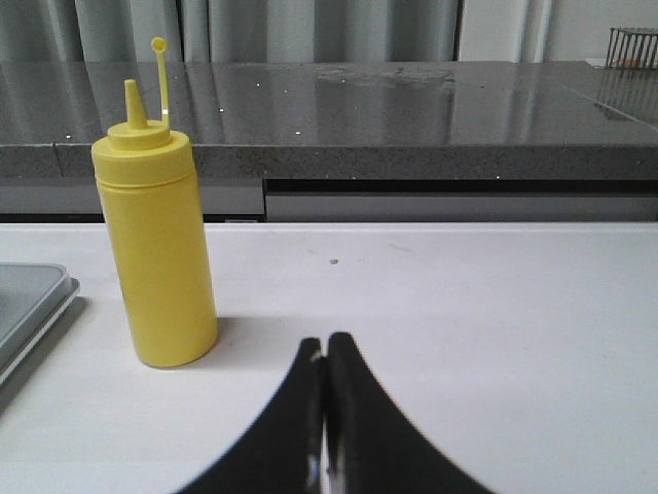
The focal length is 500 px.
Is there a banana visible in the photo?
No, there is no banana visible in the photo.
Tell me the distance from the camera to the yellow bottle @ (156,238). A rough figure will do. Reply in plain English.
From the lens, the yellow bottle @ (156,238) is about 13 in away.
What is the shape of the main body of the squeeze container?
The main body of the container is roughly cylindrical.
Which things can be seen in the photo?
The photo shows a yellow squeeze bottle, part of a grey tray-like object, a white surface, a dark countertop, part of a dark wire rack, and dark gripper fingers.
